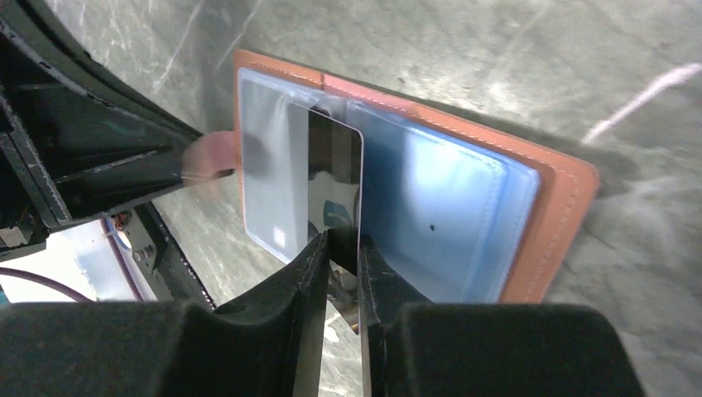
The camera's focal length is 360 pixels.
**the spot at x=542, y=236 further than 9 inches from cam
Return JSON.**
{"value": false}

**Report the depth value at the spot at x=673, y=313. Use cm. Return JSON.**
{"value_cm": 9.3}

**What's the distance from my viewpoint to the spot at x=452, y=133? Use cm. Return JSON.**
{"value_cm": 11.6}

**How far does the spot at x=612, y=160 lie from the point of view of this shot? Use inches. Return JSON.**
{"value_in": 3.6}

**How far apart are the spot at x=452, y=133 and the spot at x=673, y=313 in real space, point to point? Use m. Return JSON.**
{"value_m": 0.076}

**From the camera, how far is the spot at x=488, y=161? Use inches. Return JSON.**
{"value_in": 4.2}

